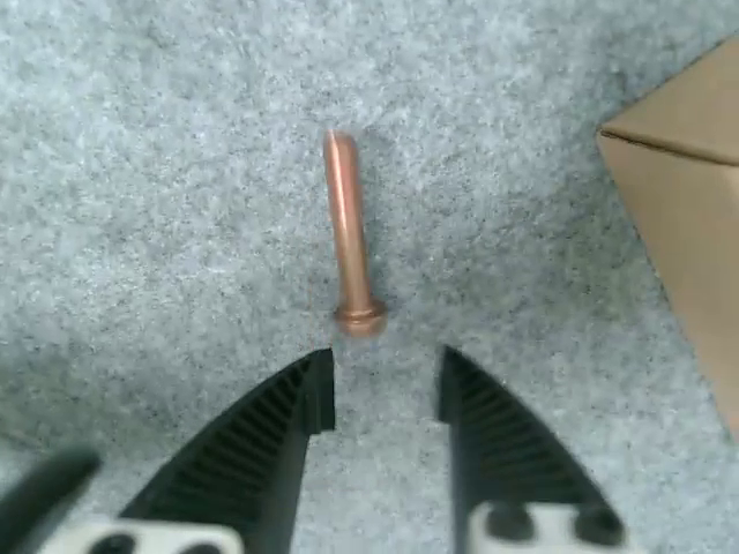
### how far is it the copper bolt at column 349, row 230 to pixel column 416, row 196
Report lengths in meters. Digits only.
0.027

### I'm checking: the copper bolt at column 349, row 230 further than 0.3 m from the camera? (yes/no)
no

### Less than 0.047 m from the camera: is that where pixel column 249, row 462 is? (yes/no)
no

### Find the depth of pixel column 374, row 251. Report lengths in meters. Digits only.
0.192

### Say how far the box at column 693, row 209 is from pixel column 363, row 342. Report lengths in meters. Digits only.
0.120

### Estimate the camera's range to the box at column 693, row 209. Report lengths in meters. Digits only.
0.151

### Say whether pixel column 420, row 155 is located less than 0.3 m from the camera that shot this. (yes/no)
yes

